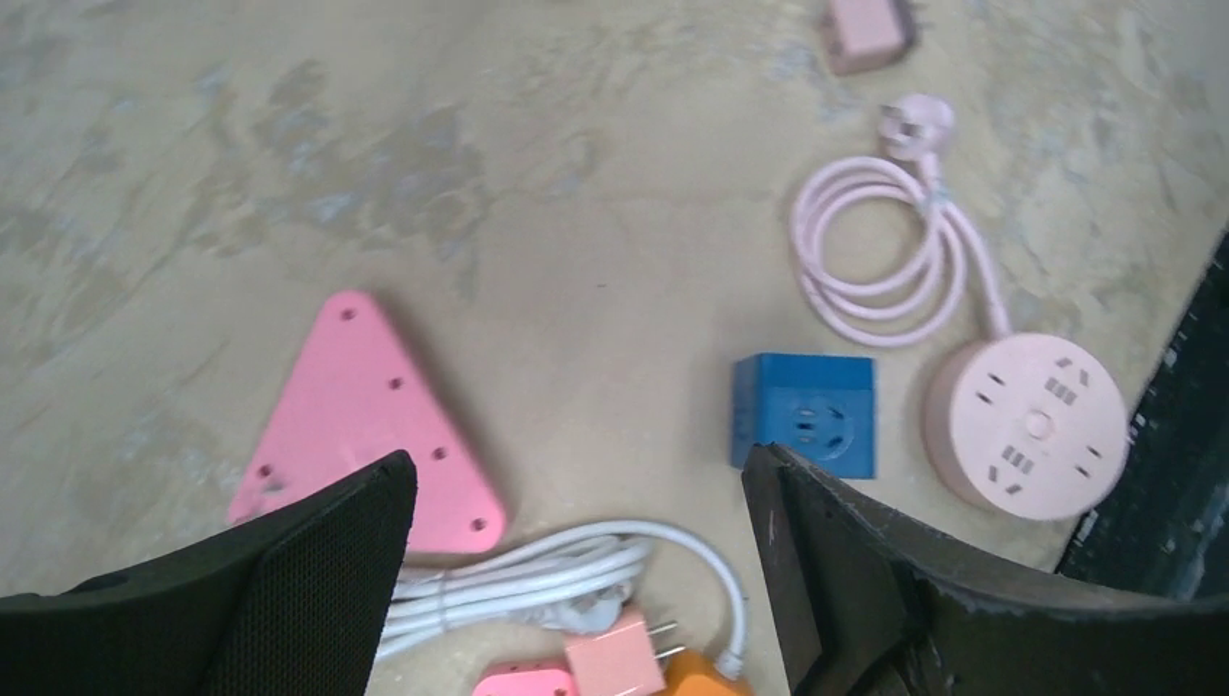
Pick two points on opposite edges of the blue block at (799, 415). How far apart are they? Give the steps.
True size ≈ 6.8 cm
Endpoints: (733, 413), (873, 418)
Size in the image = √((873 − 733)² + (418 − 413)²) = 140 px
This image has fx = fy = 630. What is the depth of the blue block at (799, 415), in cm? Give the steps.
Distance from the camera = focal length × true size / size in the image = 630 × 6.8 / 140 = 30.6 cm
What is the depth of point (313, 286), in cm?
34.6
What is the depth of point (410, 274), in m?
0.35
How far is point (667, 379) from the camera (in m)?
0.35
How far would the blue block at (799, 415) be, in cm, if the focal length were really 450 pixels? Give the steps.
Distance from the camera = focal length × true size / size in the image = 450 × 6.8 / 140 = 21.9 cm
